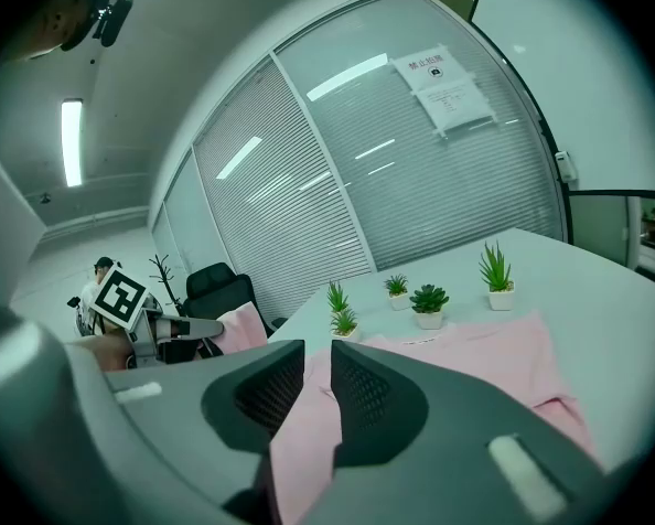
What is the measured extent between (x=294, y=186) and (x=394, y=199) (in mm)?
546

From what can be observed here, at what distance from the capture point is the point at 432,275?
0.517m

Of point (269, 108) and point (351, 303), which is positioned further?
point (269, 108)

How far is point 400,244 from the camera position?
0.786 m

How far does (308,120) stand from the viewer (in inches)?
28.98

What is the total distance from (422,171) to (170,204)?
2.657 m

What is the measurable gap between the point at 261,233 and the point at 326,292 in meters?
0.633

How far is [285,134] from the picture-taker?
2.680 feet

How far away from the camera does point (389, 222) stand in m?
0.778

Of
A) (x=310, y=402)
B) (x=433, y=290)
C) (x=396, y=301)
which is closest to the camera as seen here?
(x=310, y=402)

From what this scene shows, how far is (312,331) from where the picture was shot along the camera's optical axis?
19.59 inches

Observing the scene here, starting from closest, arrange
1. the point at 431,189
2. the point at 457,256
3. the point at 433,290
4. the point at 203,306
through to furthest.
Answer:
the point at 433,290 → the point at 457,256 → the point at 431,189 → the point at 203,306

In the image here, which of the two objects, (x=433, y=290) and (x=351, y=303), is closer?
(x=433, y=290)

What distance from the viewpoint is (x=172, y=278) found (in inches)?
79.29

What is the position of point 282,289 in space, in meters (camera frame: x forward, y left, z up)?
(1.164, 0.320, -0.195)

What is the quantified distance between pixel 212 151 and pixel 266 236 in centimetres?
94.2

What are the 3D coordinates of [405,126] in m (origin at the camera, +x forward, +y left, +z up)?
(0.609, -0.368, 0.630)

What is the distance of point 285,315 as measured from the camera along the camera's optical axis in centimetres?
123.6

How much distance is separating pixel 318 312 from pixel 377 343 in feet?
1.076

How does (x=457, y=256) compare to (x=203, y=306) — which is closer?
(x=457, y=256)

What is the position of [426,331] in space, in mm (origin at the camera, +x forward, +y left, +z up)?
(302, -202, -141)

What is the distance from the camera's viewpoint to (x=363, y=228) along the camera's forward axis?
836 mm

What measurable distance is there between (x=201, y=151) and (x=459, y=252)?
203.3cm
